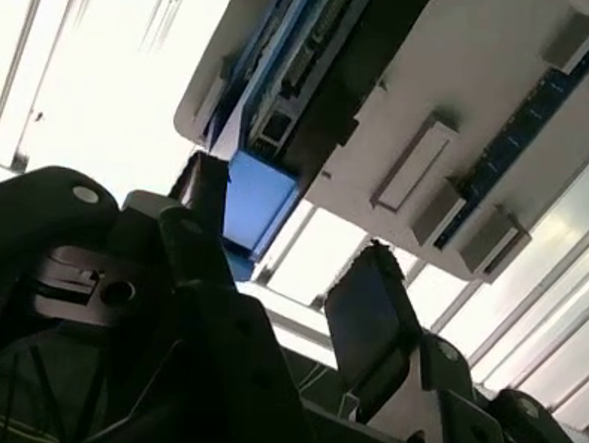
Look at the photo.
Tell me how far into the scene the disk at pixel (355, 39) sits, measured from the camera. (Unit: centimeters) 15.8 cm
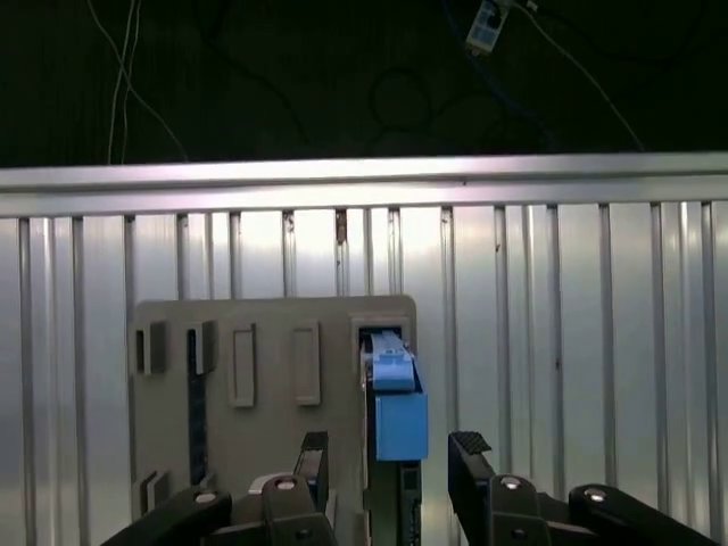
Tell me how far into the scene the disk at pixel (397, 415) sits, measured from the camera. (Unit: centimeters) 17.9 cm
